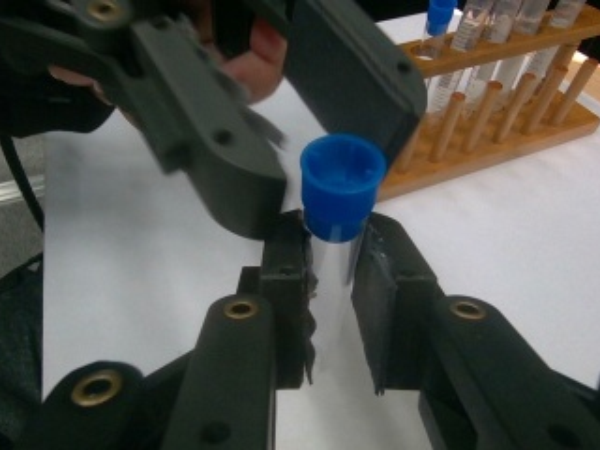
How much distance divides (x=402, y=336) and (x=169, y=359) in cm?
18.6

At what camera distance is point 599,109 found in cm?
38.4

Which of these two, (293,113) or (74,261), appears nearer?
(74,261)

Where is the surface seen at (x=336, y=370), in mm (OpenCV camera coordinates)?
(20, 81, 226)

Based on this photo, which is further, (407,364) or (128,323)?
(128,323)

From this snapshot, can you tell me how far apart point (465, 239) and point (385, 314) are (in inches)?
9.03

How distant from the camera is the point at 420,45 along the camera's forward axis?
28.8 centimetres

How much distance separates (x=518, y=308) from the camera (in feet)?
0.83

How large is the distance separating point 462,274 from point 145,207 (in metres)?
0.23

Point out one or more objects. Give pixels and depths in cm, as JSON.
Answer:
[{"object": "blue cap", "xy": [342, 197], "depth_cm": 6.7}]

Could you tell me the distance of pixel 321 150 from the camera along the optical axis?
0.07 meters

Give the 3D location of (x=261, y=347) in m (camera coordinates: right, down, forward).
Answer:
(-0.006, 0.019, 0.062)

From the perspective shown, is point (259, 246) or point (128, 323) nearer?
point (128, 323)

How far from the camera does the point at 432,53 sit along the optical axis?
0.28m

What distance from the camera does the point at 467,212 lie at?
11.90 inches

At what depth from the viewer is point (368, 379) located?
0.733ft

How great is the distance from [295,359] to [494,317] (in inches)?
1.47

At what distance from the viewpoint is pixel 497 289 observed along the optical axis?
0.26m
